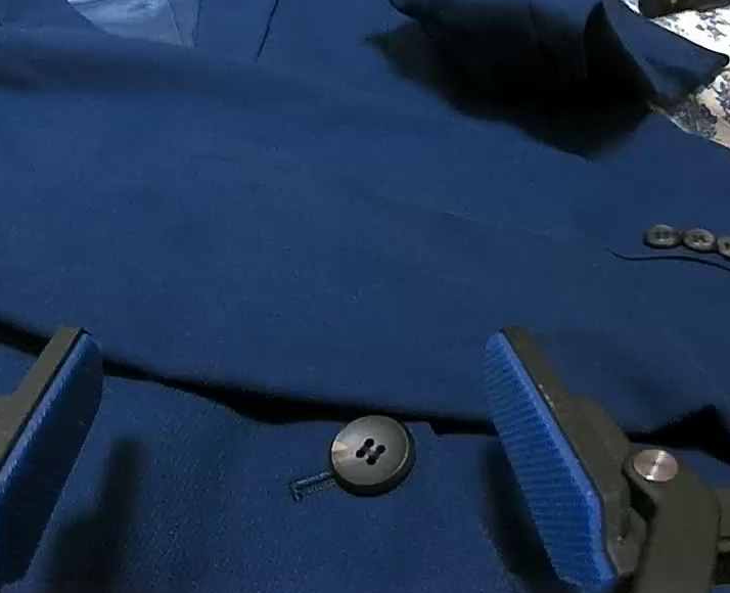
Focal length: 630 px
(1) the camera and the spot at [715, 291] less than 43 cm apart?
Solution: yes
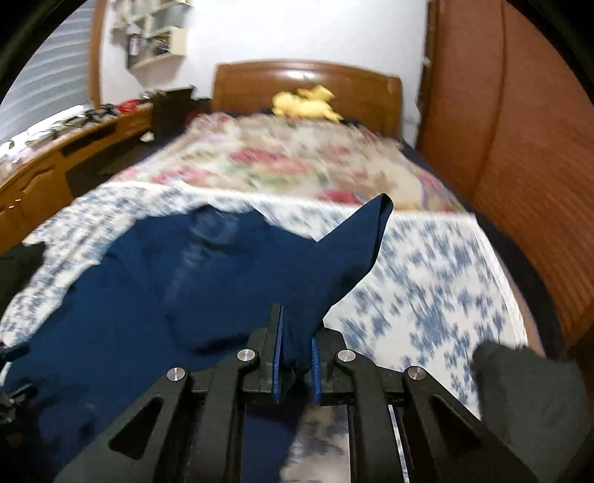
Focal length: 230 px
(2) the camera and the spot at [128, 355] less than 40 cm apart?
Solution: yes
